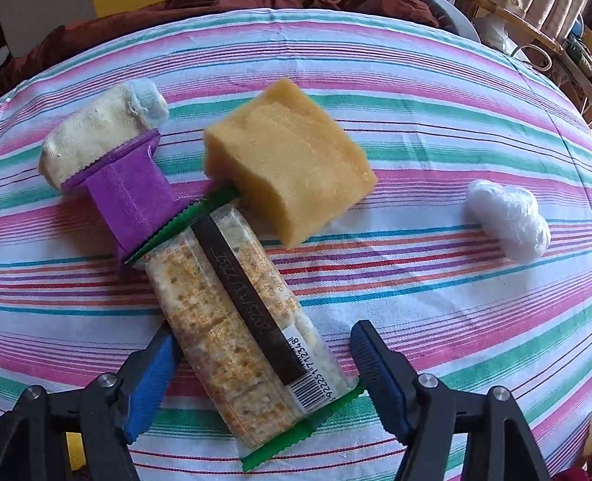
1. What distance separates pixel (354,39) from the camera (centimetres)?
~20.6 cm
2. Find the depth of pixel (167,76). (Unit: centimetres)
~17.5 cm
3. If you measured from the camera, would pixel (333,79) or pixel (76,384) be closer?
Pixel (76,384)
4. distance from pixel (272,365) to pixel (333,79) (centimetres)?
~18.9 cm
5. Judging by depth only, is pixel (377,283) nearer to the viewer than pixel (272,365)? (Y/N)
N
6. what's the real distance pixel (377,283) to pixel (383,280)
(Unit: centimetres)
~0.3 cm
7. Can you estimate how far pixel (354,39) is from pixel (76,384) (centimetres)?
~33.1 cm
